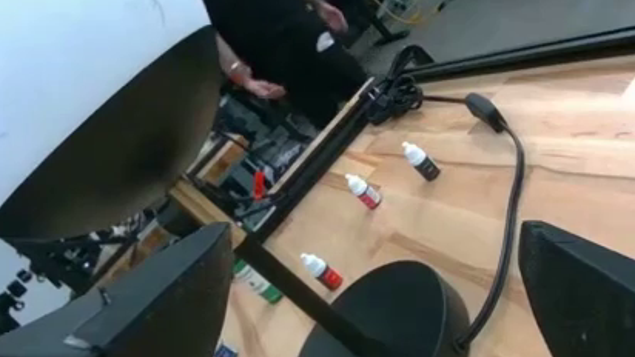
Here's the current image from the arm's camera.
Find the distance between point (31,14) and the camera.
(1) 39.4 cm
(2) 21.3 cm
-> 2
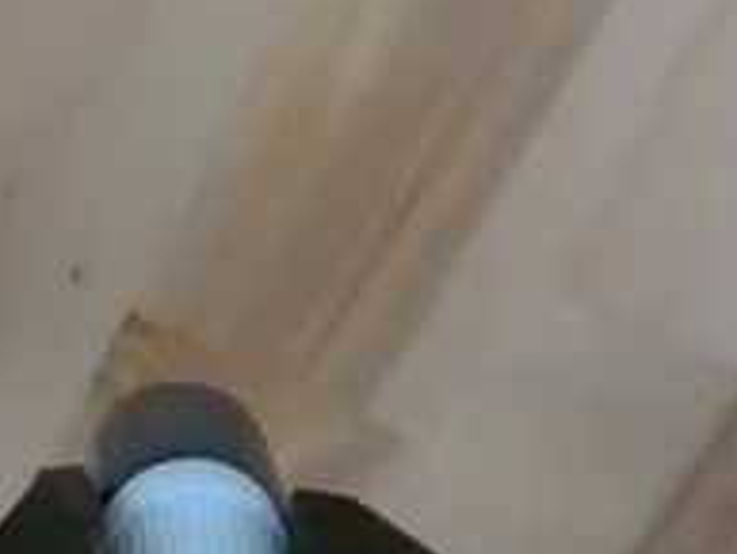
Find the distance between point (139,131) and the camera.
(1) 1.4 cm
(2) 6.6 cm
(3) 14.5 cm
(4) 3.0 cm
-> 3
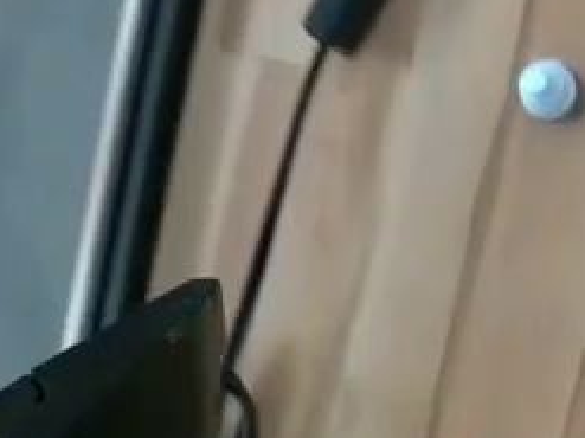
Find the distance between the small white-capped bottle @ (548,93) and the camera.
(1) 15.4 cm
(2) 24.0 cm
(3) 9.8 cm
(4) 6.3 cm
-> 2
